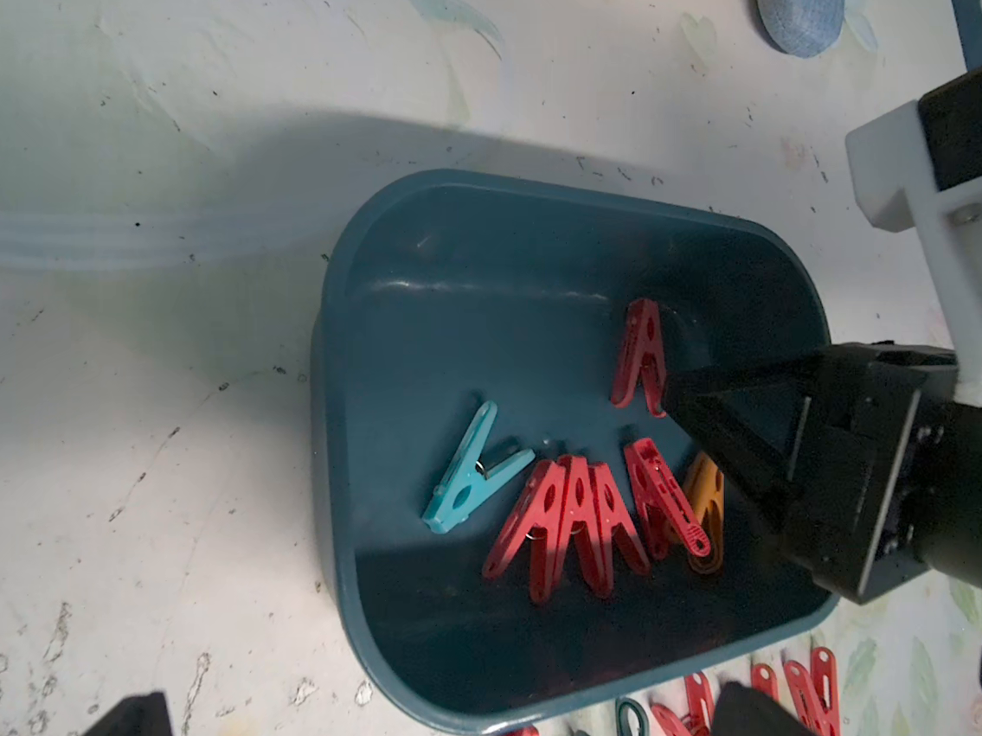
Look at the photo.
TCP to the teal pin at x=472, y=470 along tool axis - 0.13 m.
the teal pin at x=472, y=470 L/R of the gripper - Right.
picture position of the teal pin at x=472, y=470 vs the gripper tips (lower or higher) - Higher.
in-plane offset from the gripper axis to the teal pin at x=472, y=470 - 0.01 m right, 0.06 m down.
